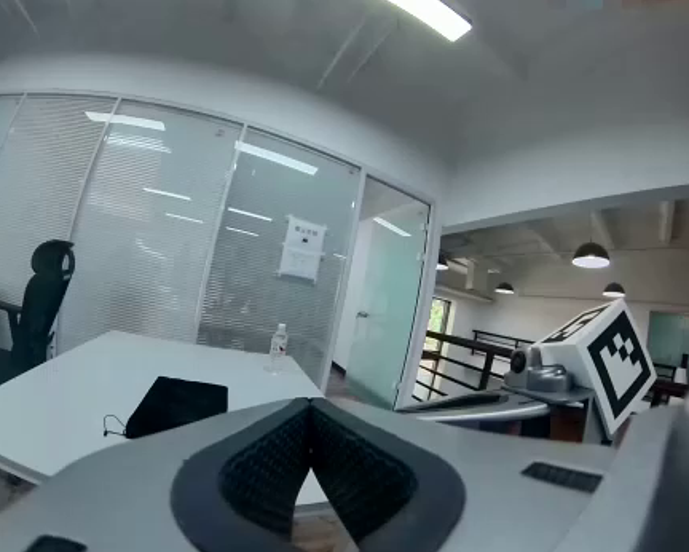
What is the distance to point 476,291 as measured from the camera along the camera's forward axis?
4.019m

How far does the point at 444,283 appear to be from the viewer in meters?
4.125

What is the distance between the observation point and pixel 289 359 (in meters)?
1.267

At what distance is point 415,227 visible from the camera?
256.1 centimetres

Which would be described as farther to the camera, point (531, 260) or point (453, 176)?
point (531, 260)

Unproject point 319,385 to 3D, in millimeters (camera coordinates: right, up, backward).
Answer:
(-195, -932, -1925)

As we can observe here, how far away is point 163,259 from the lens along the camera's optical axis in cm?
138.8

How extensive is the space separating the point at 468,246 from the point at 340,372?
265.6 centimetres

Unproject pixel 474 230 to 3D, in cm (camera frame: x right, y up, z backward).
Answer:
(136.6, 47.5, -239.9)

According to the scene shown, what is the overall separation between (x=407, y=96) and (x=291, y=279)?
2364 millimetres

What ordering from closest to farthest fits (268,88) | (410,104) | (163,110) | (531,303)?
1. (163,110)
2. (268,88)
3. (410,104)
4. (531,303)

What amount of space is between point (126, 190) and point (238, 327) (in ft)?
4.320

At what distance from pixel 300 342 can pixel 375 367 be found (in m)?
1.082

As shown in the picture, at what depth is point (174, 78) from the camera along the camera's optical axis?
1368 mm

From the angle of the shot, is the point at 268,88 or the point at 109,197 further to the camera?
the point at 268,88

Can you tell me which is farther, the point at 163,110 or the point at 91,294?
the point at 163,110

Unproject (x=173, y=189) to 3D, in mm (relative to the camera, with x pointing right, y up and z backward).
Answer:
(-1212, 643, -1413)

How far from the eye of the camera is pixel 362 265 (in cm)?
263.9

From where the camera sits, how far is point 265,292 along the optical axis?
5.677ft

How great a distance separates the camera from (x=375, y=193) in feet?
7.485

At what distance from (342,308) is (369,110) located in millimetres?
1994

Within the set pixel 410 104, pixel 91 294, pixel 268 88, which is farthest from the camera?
pixel 410 104

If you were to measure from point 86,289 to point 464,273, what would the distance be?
515.5 centimetres
